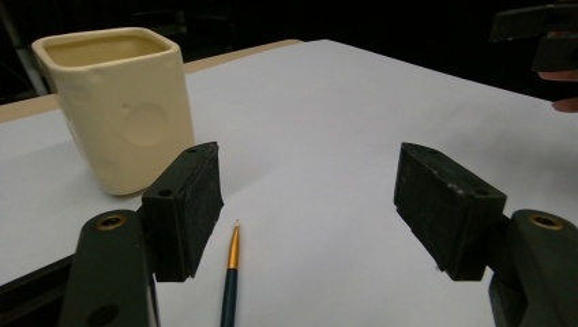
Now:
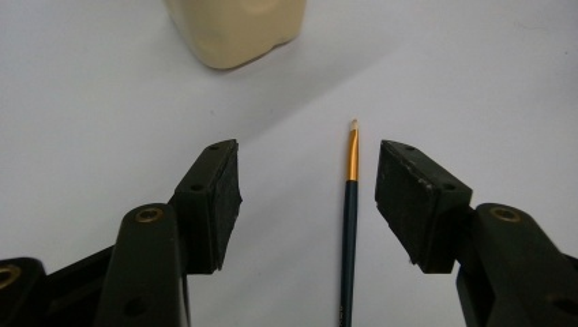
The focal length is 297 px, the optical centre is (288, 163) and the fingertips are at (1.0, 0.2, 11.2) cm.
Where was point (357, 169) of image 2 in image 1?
[237, 258]
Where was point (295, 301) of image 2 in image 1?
out of view
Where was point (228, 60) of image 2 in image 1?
[123, 186]
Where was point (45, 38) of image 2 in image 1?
out of view
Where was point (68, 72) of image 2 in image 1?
out of view
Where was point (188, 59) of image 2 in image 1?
[96, 192]
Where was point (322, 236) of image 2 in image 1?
out of view
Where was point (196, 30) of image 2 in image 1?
[94, 161]
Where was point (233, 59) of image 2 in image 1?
[128, 185]
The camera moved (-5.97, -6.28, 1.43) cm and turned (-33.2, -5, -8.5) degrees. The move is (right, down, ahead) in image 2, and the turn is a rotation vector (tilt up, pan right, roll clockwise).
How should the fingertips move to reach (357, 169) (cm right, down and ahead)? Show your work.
Same point in image 1: (237, 258)
Lens distortion: small
Without the rotation = (237, 258) rotated by (33.2, 5, 8.5) degrees = (264, 75)
Shift in y = 75 − 169 = -94 px
Pixels from centre = 75 − 163 = -88 px
Depth = (focal length × move down − pixels from centre × move ahead) / shift = (297 × (-6.28) − (-88) × 1.43) / (-94) = (-1865.16 − (-125.84)) / (-94) = -1739.32 / (-94) = 18.5 cm
Right of the camera = (x − centre x) × depth / focal length = (357 − 288) × 18.5 / 297 = 4.3 cm
Down from the camera = (y − centre y) × depth / focal length = (169 − 163) × 18.5 / 297 = 0.4 cm
From the fingertips = (right, down, depth) − fingertips = (4.3, 0.4, 18.5) − (1.0, 0.2, 11.2) = (3.3, 0.2, 7.3) cm
If I closed now, would that point be between the fingertips? no
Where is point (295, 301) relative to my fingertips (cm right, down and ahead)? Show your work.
Same point in image 1: out of view, so can't triangulate
Depth by eye ≈ 16.1 cm
Right of the camera = (x − centre x) × depth / focal length = (295 − 288) × 16.1 / 297 = 0.4 cm
Down from the camera = (y − centre y) × depth / focal length = (301 − 163) × 16.1 / 297 = 7.5 cm
From the fingertips = (right, down, depth) − fingertips = (0.4, 7.5, 16.1) − (1.0, 0.2, 11.2) = (-0.6, 7.3, 4.9) cm
If I closed now, would that point be between the fingertips? no
